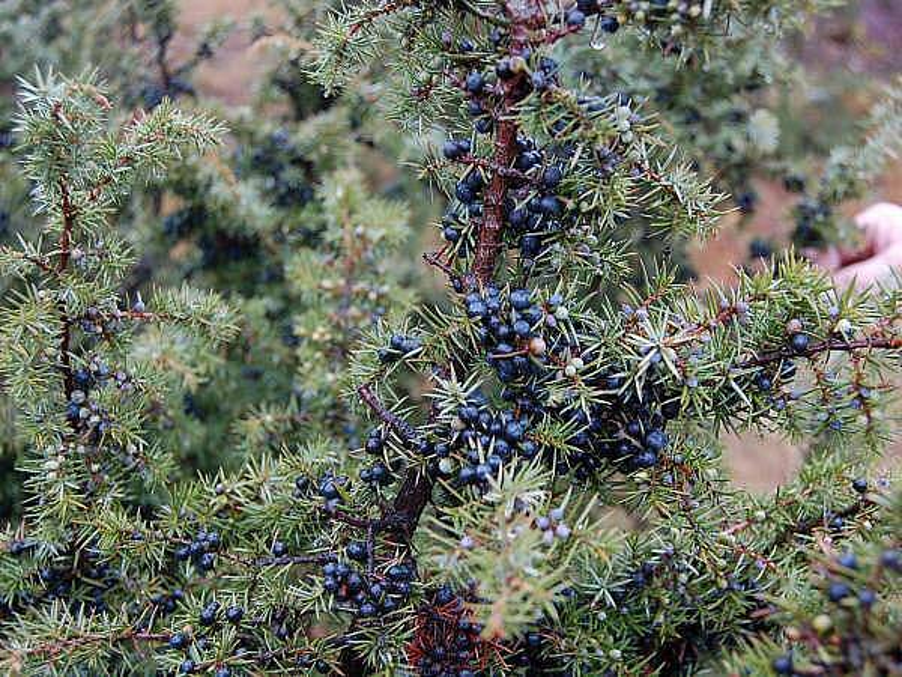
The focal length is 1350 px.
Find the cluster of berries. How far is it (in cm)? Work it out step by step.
Position in the image: (367, 584)
Endpoints: (323, 576), (409, 590)
Span in the image = √((409 − 323)² + (590 − 576)²) = 87 px
Actual span ≈ 3.3 cm
Depth = focal length × actual span / span in the image = 1350 × 3.3 / 87 = 51.2 cm
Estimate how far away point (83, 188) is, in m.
0.553
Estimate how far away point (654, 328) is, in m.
0.506
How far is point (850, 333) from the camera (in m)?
0.503
